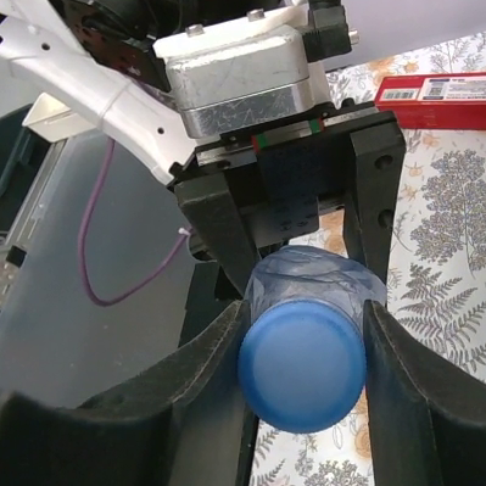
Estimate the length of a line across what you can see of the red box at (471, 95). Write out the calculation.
Physical size: about 6.1 cm
Endpoints: (471, 73), (471, 129)
Size in pixels = 129 - 73 = 56 px
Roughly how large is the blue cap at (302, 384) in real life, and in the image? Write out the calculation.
Physical size: about 3.3 cm
Endpoints: (302, 300), (302, 433)
Size in pixels = 433 - 300 = 133 px
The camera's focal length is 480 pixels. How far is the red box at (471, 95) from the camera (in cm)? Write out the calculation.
Depth = focal length * physical size / size in pixels = 480 * 6.1 / 56 = 52.3 cm
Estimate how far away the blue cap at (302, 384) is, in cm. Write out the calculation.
Depth = focal length * physical size / size in pixels = 480 * 3.3 / 133 = 11.9 cm
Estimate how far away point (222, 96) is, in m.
0.141
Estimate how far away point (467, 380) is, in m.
0.086
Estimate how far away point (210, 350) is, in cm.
10.1
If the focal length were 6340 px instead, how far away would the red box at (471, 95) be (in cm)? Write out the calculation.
Depth = focal length * physical size / size in pixels = 6340 * 6.1 / 56 = 690.6 cm
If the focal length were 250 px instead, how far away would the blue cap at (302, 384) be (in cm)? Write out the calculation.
Depth = focal length * physical size / size in pixels = 250 * 3.3 / 133 = 6.2 cm
